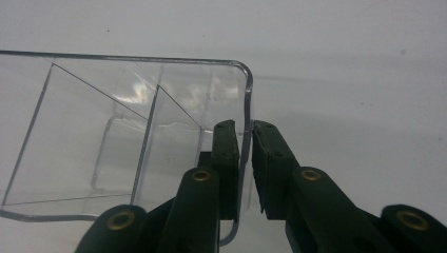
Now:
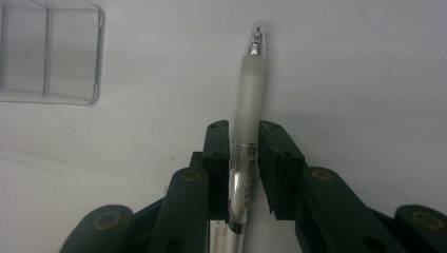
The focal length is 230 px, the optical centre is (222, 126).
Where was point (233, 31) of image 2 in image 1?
out of view
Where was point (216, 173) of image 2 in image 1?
on the gripper
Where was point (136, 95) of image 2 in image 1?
out of view
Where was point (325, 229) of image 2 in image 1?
on the gripper
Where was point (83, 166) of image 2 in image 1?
out of view
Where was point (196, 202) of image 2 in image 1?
on the gripper
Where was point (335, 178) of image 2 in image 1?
on the gripper
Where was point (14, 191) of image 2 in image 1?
out of view
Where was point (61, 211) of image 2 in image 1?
out of view
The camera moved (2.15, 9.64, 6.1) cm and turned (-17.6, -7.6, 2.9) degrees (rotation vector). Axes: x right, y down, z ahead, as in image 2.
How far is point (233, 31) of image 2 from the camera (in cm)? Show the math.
Match in image 1: out of view, so can't triangulate
Depth by eye ≈ 11.1 cm
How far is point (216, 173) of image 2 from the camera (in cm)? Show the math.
Match in image 1: it moves with the camera, so can't triangulate
Depth by eye ≈ 7.4 cm
